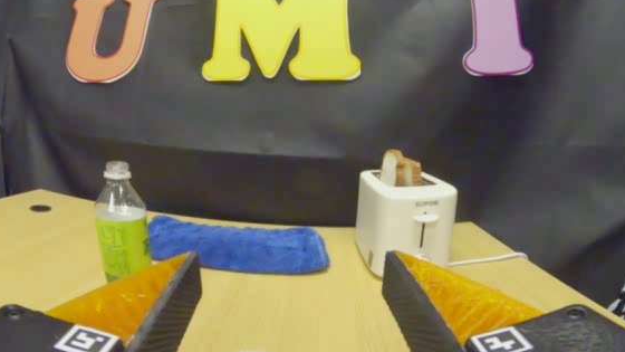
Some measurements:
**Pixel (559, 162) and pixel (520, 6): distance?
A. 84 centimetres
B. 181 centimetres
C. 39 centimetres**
C

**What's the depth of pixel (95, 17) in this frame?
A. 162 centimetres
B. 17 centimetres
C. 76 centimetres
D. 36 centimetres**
C

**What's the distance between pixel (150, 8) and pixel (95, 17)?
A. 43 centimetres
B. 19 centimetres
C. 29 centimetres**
B

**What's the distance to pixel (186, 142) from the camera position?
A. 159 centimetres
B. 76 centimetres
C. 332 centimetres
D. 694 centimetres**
B

